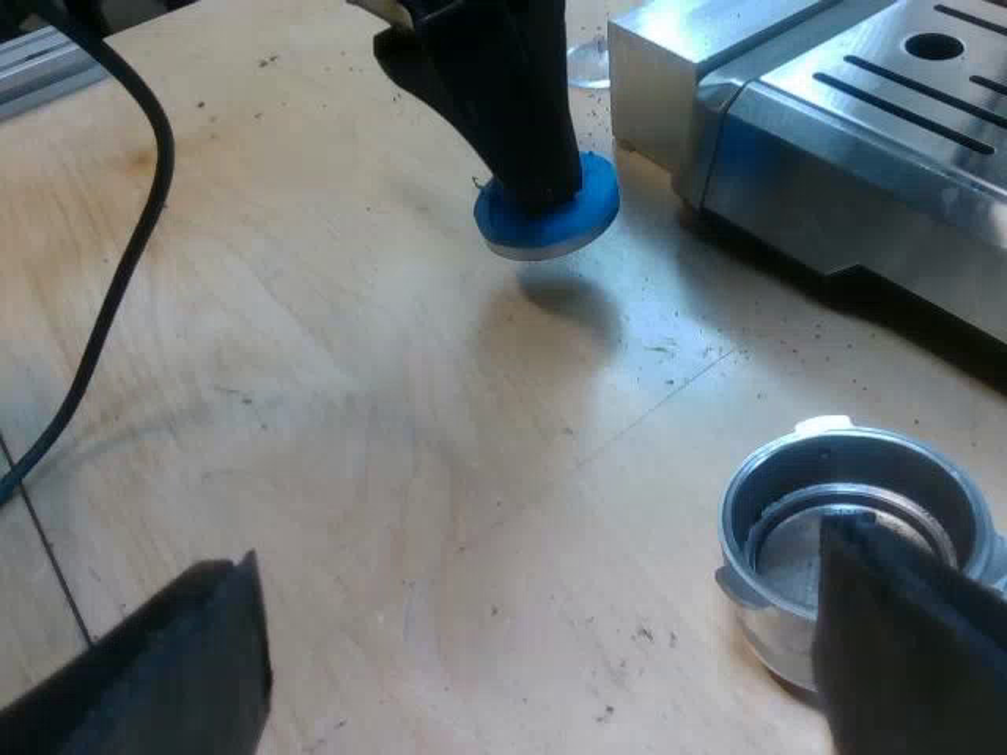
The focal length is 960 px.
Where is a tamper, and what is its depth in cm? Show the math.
Location: (575, 211)
Edges: (479, 231), (618, 190)
Apparent size = sqrt((618 - 479)**2 + (231 - 190)**2) = 145 px
Actual size ~ 4.9 cm
Depth = focal length * actual size / apparent size = 960 * 4.9 / 145 = 32.4 cm
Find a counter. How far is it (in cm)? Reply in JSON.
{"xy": [345, 394], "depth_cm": 33.0}
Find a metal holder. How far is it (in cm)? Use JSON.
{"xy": [740, 527], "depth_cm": 24.0}
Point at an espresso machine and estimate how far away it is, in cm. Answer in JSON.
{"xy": [848, 142], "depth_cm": 30.2}
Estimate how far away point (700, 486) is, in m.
0.285
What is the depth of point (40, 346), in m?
0.366
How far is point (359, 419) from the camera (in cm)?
32.1
